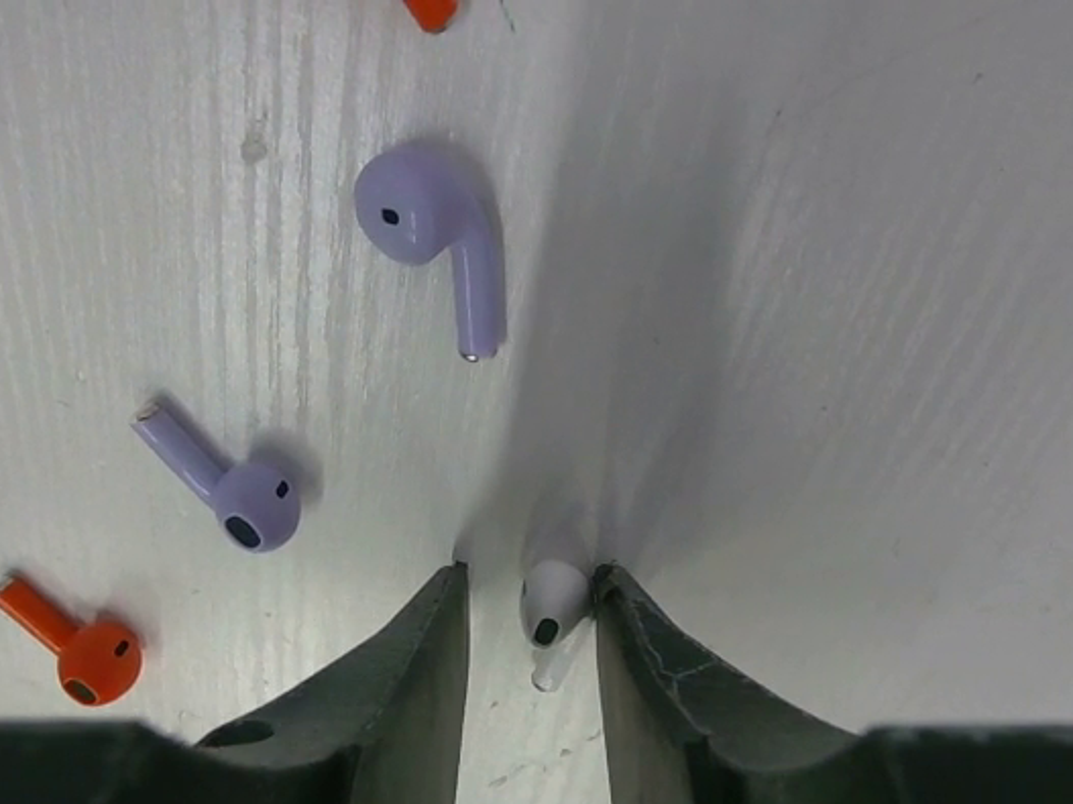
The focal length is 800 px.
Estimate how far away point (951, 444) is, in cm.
13.3
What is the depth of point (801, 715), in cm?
8.0
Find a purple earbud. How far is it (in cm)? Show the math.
Position in the image: (422, 208)
Opposite edges: (379, 157), (503, 313)
Apparent size = √((503 − 379)² + (313 − 157)²) = 199 px
Real size ≈ 2.8 cm
Depth = focal length × real size / apparent size = 800 × 2.8 / 199 = 11.3 cm
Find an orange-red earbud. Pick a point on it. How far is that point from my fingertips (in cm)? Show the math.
Where the fingertips would meet: pixel (531, 581), depth ≈ 14.9 cm
Orange-red earbud: pixel (100, 656), depth ≈ 15.6 cm
Ahead = object depth − fingertip depth = 15.6 − 14.9 = 0.7 cm
Right of the fingertips ≈ -8.5 cm
Down from the fingertips ≈ 1.6 cm
Distance = √(ahead² + right² + down²) = √(0.7² + (-8.5)² + 1.6²) = 8.7 cm
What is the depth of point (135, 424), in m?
0.133
